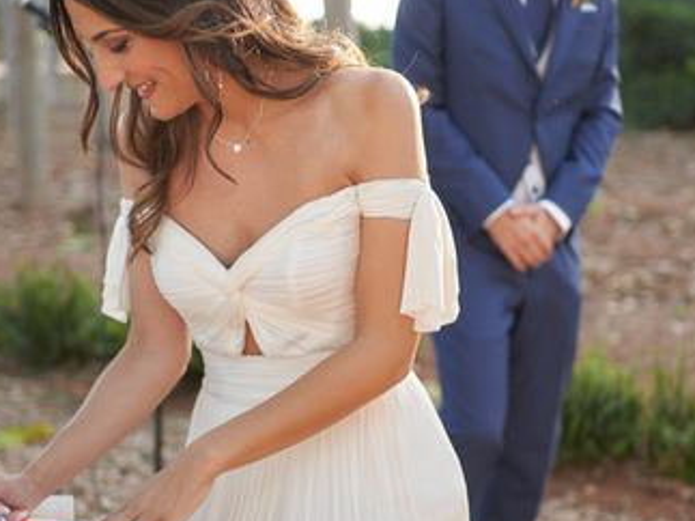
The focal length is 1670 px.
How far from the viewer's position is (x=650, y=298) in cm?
997

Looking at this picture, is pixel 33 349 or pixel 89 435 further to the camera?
pixel 33 349

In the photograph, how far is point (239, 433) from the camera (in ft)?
8.68

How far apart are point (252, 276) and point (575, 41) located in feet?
6.98

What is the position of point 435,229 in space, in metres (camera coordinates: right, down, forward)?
(0.15, -0.05, 2.79)

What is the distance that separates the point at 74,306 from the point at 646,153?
10011 millimetres

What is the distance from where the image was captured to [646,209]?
12772 mm

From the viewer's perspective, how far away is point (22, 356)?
814 cm

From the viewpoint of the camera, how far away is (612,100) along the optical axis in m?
4.83

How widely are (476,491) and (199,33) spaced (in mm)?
2188

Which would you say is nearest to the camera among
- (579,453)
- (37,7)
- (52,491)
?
(52,491)

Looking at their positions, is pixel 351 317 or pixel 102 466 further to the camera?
pixel 102 466

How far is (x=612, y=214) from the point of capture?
41.7 feet

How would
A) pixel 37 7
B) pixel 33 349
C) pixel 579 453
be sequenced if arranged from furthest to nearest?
pixel 33 349 > pixel 579 453 > pixel 37 7

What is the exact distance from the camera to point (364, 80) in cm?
285

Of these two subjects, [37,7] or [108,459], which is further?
[108,459]

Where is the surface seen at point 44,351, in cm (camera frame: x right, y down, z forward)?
(-147, 44, 810)

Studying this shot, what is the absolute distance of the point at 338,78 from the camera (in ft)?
9.46

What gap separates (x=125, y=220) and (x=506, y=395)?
189 centimetres

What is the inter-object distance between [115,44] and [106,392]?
2.00ft

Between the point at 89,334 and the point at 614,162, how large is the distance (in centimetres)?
915

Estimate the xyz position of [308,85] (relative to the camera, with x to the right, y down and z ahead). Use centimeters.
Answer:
(-7, -30, 288)

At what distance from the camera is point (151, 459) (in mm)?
6599
